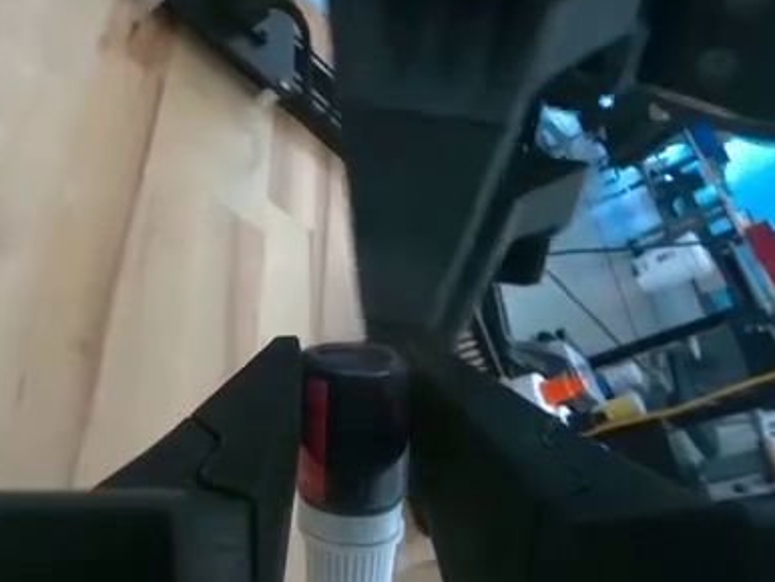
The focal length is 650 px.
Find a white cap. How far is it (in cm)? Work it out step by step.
Location: (352, 540)
Endpoints: (306, 551), (394, 551)
Size in pixels = 394 − 306 = 88 px
Real size ≈ 1.4 cm
Distance from the camera = focal length × real size ÷ size in pixels = 650 × 1.4 ÷ 88 = 10.3 cm
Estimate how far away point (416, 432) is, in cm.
9.5
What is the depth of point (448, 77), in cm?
11.3
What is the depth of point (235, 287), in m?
0.37
